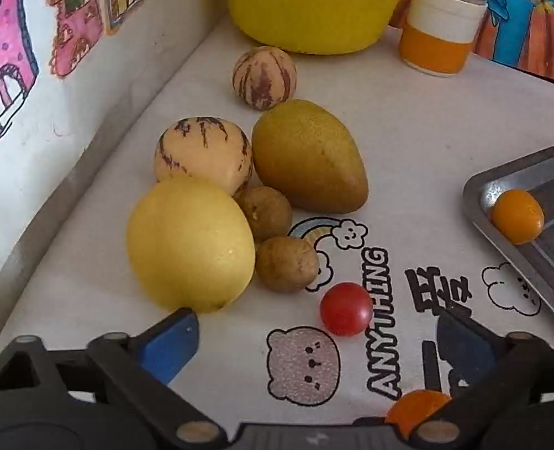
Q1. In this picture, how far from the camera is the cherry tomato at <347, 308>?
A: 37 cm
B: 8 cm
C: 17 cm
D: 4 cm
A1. C

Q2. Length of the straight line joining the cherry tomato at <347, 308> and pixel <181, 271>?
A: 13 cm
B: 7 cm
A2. B

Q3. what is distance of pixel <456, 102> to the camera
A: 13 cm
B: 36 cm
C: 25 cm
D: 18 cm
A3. B

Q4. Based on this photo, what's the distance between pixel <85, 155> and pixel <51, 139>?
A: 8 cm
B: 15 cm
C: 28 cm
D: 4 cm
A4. D

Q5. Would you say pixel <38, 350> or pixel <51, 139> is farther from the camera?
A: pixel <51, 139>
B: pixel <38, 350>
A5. A

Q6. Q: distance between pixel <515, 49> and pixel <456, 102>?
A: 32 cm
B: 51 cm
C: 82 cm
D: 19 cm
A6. B

